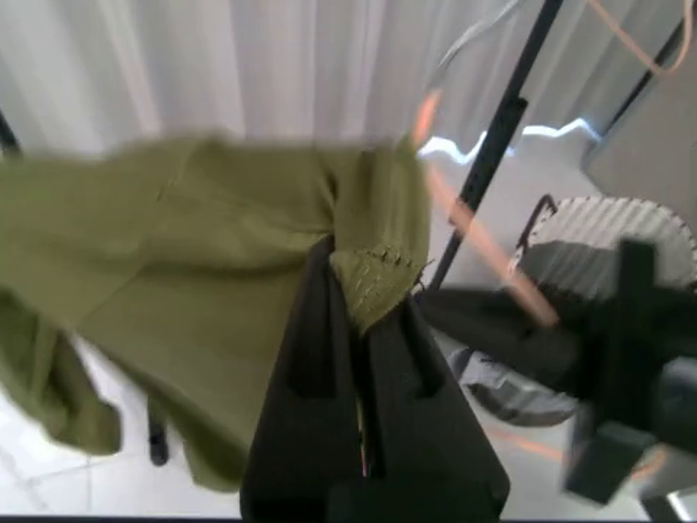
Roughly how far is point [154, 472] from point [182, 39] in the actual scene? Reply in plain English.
As the crow flies, point [154, 472] to point [182, 39] is 1052 millimeters.
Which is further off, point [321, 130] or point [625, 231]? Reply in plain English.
When point [321, 130] and point [625, 231] are compared by camera distance, the farther is point [321, 130].
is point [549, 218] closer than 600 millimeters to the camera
no
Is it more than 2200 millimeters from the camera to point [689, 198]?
no
